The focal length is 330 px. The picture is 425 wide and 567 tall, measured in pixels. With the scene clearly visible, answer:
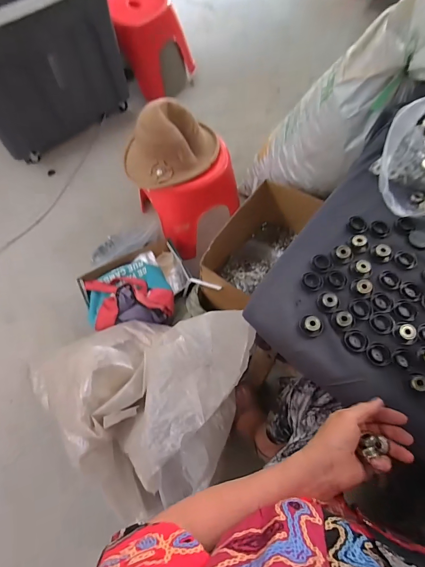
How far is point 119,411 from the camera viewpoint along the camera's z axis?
62.6 centimetres

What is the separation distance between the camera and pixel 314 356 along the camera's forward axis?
46.5 cm

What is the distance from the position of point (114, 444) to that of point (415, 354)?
1.996 ft

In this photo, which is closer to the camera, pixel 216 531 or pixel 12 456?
pixel 216 531

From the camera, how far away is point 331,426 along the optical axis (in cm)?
37.0

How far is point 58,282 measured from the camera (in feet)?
3.516

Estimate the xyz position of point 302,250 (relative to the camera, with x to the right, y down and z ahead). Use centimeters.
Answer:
(14.7, -5.3, 54.3)

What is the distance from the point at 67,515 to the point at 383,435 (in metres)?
0.810

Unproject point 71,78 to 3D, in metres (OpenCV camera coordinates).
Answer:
(-0.509, -0.737, 1.278)

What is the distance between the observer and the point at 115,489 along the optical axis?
674 millimetres

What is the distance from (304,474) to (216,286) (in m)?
0.564

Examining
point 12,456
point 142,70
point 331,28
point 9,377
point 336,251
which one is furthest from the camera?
point 331,28

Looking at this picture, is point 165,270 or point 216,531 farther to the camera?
point 165,270

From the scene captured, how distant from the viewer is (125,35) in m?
1.375

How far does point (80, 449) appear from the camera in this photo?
59.4 centimetres

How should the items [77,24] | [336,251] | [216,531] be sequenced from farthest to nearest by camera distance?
[77,24], [336,251], [216,531]

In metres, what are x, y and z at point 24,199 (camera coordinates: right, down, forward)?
(-0.702, -0.310, 1.287)

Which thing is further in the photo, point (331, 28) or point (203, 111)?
point (331, 28)

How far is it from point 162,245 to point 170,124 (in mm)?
343

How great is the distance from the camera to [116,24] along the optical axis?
1.400 m

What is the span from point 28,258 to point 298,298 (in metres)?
0.988

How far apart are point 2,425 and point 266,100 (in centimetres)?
156.2

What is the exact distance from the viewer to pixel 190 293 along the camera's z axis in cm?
97.1
